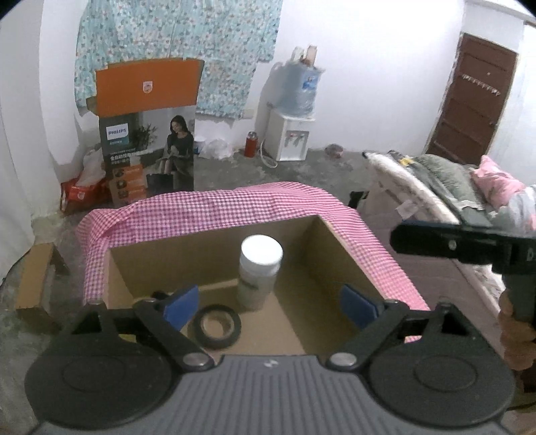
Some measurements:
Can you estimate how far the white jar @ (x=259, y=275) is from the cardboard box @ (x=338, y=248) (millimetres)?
120 millimetres

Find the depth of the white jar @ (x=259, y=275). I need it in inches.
12.0 inches

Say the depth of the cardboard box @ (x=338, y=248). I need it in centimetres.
34.4 centimetres

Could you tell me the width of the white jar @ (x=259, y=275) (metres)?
0.049 metres

